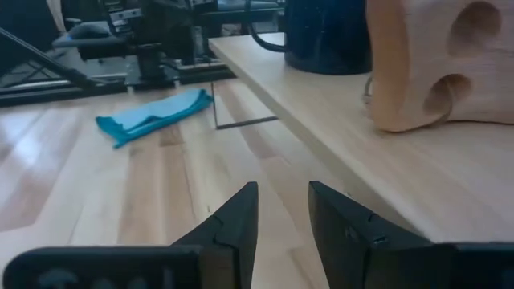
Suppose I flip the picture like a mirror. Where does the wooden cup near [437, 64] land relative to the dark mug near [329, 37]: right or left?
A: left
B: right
A
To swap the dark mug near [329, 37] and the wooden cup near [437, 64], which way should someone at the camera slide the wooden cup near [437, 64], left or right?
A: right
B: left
B
